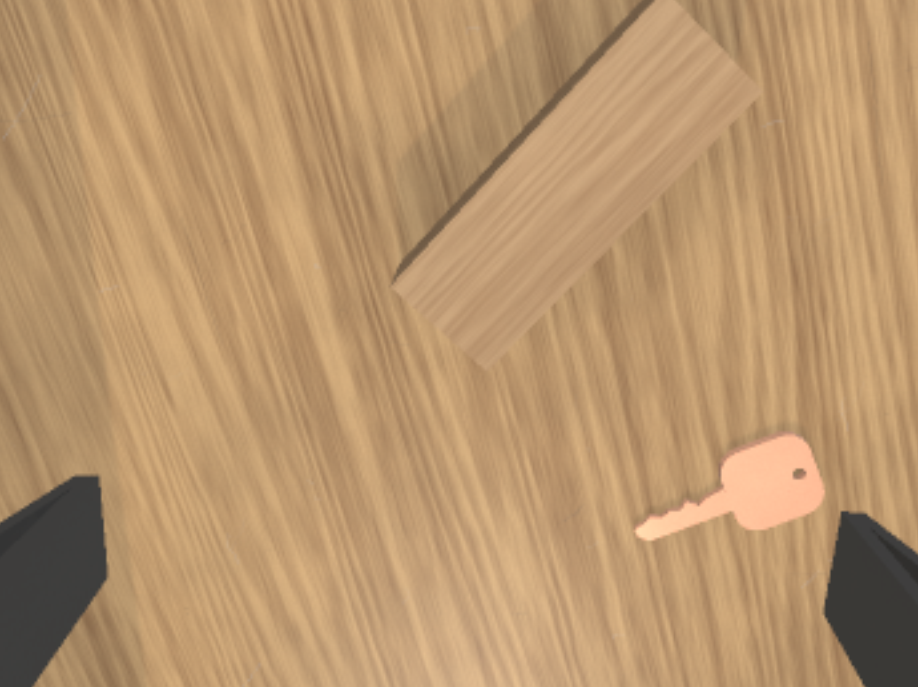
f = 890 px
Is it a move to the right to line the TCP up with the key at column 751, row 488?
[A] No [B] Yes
B
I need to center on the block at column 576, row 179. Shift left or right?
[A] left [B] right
B
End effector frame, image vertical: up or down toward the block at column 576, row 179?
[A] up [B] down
A
